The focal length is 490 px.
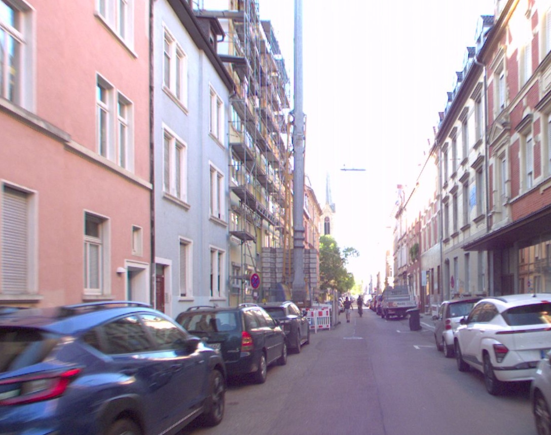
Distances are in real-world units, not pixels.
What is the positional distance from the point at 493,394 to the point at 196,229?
14666mm

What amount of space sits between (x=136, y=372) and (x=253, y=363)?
4.72 meters

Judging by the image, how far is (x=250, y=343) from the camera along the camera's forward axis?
8830mm

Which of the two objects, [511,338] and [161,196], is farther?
[161,196]

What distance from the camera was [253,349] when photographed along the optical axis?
28.9ft

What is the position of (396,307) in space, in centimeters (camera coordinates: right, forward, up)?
(851, 3279, -611)

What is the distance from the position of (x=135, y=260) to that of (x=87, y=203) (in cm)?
265

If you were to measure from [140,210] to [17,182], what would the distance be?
206 inches

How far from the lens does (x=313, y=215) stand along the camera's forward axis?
70.0m

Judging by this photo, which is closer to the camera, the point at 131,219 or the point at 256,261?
the point at 131,219

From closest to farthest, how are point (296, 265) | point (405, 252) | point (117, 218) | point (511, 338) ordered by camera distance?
point (511, 338)
point (117, 218)
point (296, 265)
point (405, 252)

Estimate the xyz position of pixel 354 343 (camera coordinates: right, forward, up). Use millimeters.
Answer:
(2647, 15640, -4079)

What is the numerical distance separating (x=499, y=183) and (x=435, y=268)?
1690 centimetres

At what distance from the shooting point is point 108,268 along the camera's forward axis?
1330 centimetres

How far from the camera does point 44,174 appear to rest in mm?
10811

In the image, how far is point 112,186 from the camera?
1369 cm

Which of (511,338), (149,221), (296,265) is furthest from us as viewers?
(296,265)

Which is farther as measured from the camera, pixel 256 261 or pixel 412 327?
pixel 256 261

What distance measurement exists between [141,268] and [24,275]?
5.26 m

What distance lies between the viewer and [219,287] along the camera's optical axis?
72.0ft

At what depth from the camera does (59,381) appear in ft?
11.0

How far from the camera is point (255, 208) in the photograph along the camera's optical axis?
2887 cm

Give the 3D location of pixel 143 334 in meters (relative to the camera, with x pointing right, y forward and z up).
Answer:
(-1.12, 4.55, -1.04)
